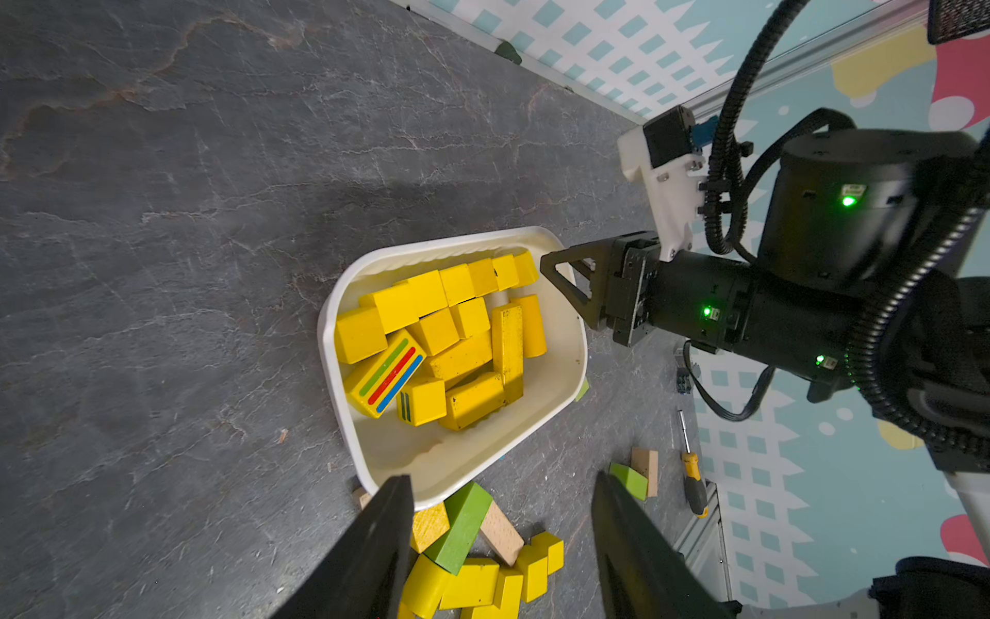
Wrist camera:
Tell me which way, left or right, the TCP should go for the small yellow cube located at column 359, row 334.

left

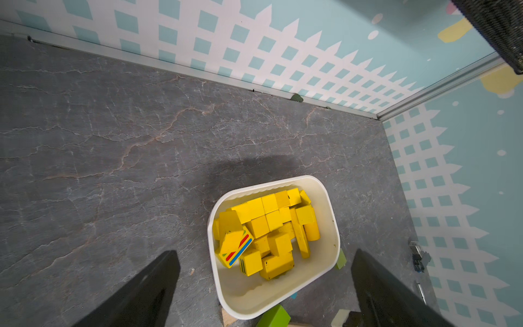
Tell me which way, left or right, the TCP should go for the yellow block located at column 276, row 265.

right

